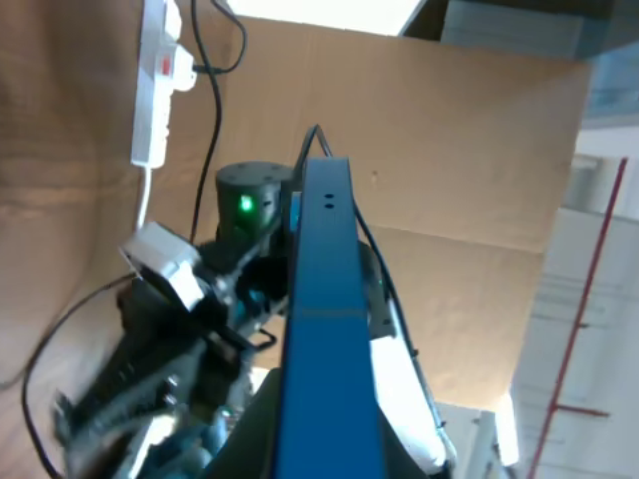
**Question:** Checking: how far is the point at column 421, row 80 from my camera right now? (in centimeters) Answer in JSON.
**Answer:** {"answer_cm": 93.4}

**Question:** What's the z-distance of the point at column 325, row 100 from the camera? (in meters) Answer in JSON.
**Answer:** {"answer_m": 0.960}

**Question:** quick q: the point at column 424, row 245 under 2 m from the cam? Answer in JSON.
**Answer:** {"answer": true}

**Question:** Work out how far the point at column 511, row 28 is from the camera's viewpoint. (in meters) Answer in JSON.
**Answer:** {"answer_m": 3.246}

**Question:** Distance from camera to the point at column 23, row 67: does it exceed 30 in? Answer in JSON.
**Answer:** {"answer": false}

